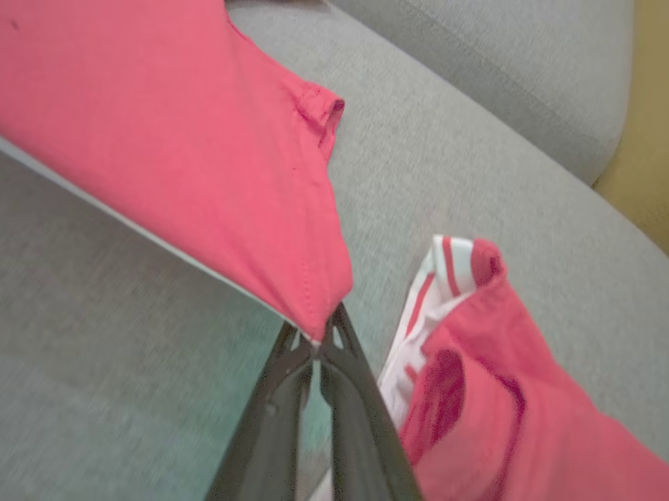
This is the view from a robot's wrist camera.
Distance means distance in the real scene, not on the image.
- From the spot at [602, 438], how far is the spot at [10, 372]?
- 205 mm.
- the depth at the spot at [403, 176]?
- 195 mm.
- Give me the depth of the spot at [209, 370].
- 121 mm.
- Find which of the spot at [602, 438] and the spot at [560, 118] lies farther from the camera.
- The spot at [560, 118].
